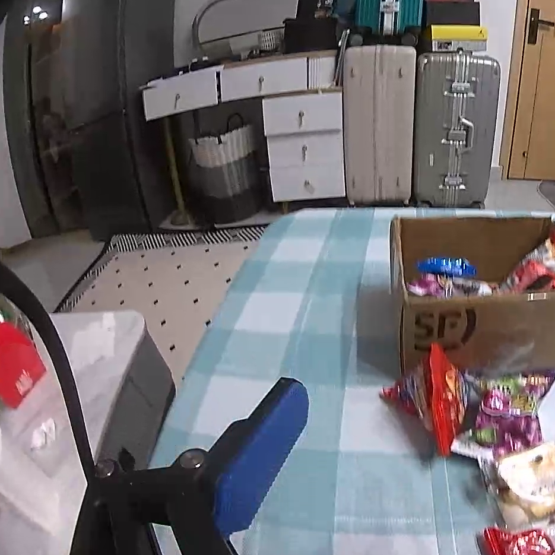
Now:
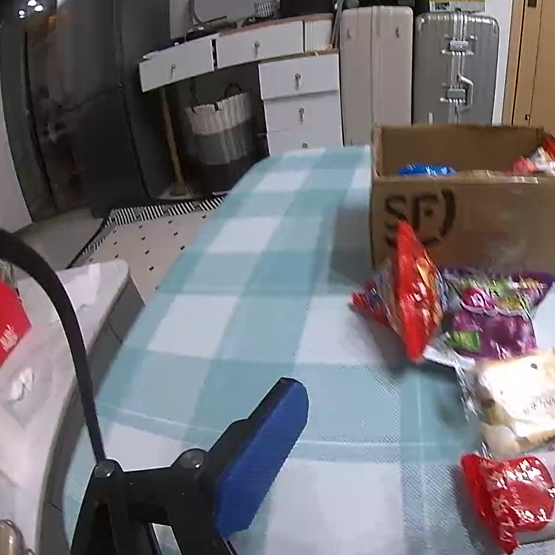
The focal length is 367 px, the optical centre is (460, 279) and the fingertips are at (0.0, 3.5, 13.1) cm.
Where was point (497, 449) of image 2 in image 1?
[512, 523]
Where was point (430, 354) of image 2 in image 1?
[456, 447]
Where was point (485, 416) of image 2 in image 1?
[502, 498]
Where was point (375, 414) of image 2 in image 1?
[411, 496]
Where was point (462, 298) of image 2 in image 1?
[481, 400]
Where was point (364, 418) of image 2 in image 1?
[402, 499]
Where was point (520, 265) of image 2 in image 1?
[529, 362]
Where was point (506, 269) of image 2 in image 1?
[516, 366]
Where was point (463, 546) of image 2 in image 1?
out of view
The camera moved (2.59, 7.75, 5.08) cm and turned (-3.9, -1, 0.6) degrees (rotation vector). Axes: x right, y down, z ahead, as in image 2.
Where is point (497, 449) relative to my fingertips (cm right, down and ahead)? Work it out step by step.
In image 1: (512, 523)
Lens distortion: too large to triangulate
Depth ≈ 21.9 cm
Right of the camera ≈ 2.4 cm
Down from the camera ≈ 11.1 cm
Offset = (right, down, depth) - fingertips = (2.4, 11.1, 21.9) - (0.0, 3.5, 13.1) = (2.4, 7.6, 8.8) cm
Between the fingers? no
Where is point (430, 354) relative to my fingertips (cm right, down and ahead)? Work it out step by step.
In image 1: (456, 447)
Lens distortion: too large to triangulate
Depth ≈ 27.3 cm
Right of the camera = (x - centre x) × depth / focal length = (430 - 460) × 27.3 / 367 = -2.2 cm
Down from the camera = (y - centre y) × depth / focal length = (354 - 279) × 27.3 / 367 = 5.6 cm
Offset = (right, down, depth) - fingertips = (-2.2, 5.6, 27.3) - (0.0, 3.5, 13.1) = (-2.2, 2.1, 14.2) cm
Between the fingers? no
